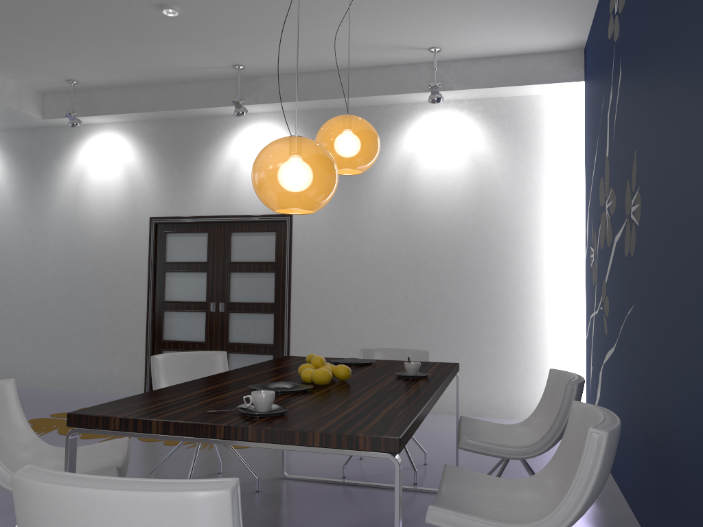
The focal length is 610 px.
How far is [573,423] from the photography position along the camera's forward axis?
226 centimetres

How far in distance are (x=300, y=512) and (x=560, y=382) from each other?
1.56 metres

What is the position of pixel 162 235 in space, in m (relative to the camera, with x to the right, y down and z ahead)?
(-2.19, -0.32, 7.05)

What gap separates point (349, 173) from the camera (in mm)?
3410

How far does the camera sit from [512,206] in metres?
6.05

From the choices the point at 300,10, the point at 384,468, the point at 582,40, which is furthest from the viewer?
the point at 582,40

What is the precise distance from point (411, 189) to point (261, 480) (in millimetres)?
3469

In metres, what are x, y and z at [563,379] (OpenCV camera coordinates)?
(1.10, 0.60, 3.16)

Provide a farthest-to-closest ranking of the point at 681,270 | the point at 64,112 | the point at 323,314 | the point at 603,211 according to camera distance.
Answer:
the point at 64,112 > the point at 323,314 > the point at 603,211 > the point at 681,270

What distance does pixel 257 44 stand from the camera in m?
5.65

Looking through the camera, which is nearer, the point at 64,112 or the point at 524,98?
the point at 524,98

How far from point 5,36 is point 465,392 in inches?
216

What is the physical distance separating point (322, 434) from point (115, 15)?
4598mm

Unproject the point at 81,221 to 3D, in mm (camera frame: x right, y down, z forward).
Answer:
(-3248, -508, 7319)

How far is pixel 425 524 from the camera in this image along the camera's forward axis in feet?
10.4

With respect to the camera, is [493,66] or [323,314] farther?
[323,314]

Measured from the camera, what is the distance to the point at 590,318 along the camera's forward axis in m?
5.19

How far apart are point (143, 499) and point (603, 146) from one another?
4.22 meters

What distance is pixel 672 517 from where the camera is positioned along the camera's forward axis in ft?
8.39

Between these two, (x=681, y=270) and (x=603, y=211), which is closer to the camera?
(x=681, y=270)

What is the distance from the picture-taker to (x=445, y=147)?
6250mm

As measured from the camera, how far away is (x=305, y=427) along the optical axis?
185cm

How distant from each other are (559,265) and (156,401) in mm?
4581
